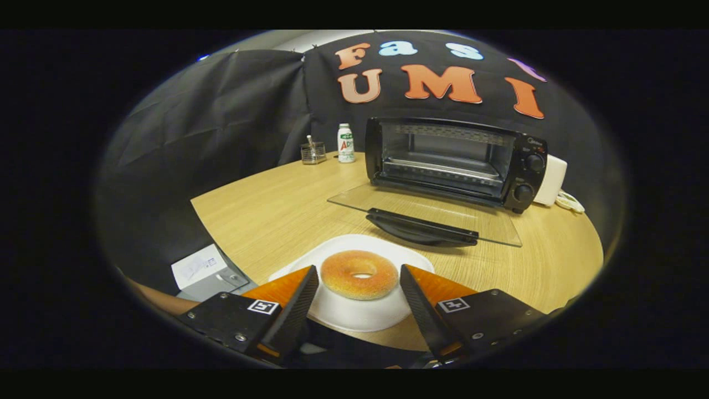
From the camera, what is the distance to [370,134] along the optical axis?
0.326 metres

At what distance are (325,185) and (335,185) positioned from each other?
0.090ft

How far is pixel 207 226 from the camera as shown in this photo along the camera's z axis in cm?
31.5

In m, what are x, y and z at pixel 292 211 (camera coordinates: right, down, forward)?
(-0.132, 0.012, 0.341)

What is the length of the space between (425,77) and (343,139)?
1.806 feet

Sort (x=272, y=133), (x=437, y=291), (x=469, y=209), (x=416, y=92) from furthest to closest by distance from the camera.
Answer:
(x=272, y=133), (x=416, y=92), (x=469, y=209), (x=437, y=291)

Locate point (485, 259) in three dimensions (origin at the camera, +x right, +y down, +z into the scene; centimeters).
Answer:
(16.2, 7.7, 18.3)

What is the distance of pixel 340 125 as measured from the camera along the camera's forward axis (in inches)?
24.23

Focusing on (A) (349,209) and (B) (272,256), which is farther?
(A) (349,209)

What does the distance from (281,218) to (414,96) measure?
2.769 ft

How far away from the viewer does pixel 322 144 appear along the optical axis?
0.746m

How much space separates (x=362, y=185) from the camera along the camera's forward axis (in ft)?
1.467

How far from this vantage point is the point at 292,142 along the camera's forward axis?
1094mm

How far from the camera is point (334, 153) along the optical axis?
3.191 ft

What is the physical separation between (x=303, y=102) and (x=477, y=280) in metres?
1.359

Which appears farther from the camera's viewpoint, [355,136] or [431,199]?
[355,136]

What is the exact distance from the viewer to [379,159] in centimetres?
36.5

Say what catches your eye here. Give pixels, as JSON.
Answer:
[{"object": "white cord", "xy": [570, 202]}, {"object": "single white plate", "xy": [354, 316]}]
